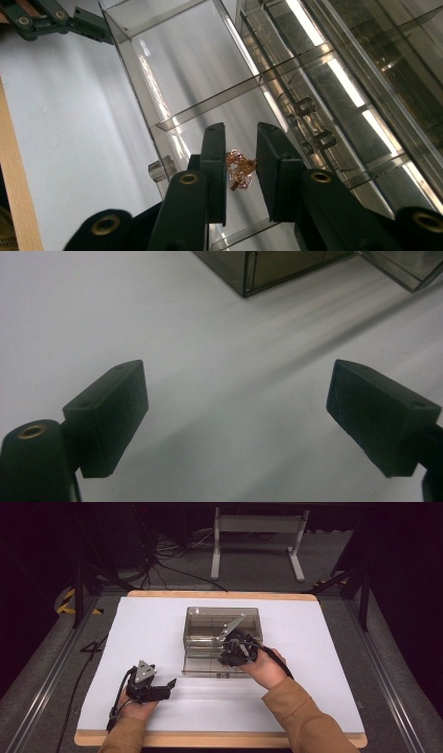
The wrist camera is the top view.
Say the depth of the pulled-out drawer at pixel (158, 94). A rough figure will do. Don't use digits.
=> Twenty-one centimetres
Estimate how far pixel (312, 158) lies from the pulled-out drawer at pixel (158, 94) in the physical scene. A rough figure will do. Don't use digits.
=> Fourteen centimetres
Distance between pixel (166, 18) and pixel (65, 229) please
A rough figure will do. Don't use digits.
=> Twenty-one centimetres
